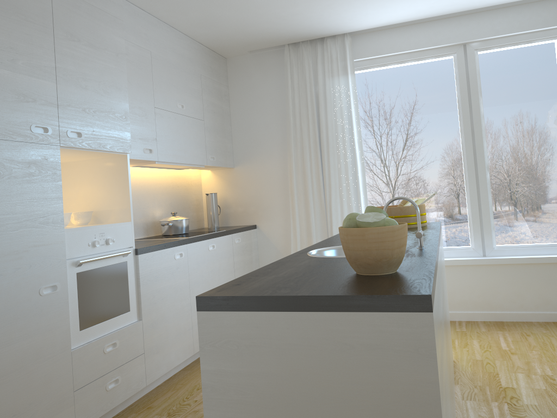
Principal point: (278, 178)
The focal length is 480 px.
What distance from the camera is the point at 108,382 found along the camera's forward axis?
105 inches

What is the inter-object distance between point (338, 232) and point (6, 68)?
309 cm

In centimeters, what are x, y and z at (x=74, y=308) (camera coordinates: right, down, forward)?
(-106, 68, 250)

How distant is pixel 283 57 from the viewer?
4.84 m

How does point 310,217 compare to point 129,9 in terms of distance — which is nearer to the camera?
point 129,9

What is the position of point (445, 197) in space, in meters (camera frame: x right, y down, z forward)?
(1.53, 0.17, 4.40)

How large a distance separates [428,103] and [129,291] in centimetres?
309

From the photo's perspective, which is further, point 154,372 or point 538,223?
point 538,223

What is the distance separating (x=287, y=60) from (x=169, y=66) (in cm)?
128

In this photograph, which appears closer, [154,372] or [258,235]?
[154,372]

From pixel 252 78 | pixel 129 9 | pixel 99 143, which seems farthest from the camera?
pixel 252 78

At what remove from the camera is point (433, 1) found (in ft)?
12.9

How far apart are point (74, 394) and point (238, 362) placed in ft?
5.34

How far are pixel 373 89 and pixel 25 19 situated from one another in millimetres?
3146

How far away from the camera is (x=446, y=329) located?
2.23 metres

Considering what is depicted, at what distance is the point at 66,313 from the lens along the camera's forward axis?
2.42m

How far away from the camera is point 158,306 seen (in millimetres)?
3171

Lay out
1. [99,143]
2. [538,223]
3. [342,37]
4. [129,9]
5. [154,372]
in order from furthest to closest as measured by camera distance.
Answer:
1. [342,37]
2. [538,223]
3. [129,9]
4. [154,372]
5. [99,143]

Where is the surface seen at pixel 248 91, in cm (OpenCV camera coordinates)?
(-31, -90, 496)

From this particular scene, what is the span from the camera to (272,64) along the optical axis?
16.0 feet

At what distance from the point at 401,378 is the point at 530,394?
207cm

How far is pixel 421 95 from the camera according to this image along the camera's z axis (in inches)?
177

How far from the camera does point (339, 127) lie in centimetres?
455
